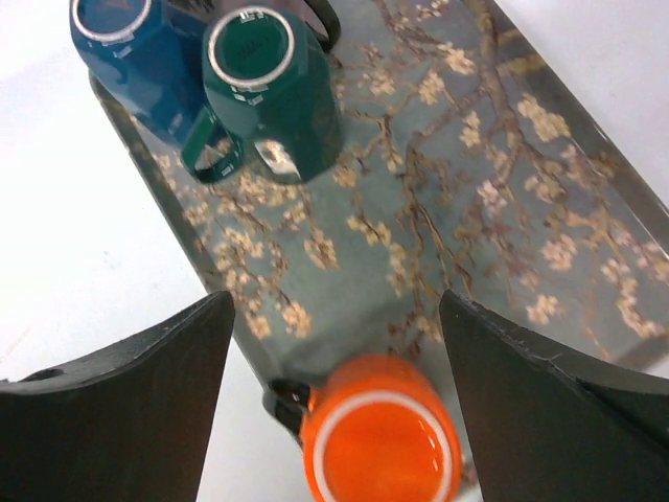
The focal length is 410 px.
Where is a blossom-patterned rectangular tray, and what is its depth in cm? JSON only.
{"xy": [475, 183], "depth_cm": 31.0}
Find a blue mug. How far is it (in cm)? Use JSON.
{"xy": [140, 46], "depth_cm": 22.9}
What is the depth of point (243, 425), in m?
0.30
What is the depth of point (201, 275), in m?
0.31
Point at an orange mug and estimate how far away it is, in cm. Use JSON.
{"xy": [374, 431], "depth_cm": 21.1}
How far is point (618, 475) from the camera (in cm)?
6.1
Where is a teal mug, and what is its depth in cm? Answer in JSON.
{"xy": [266, 70], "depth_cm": 21.4}
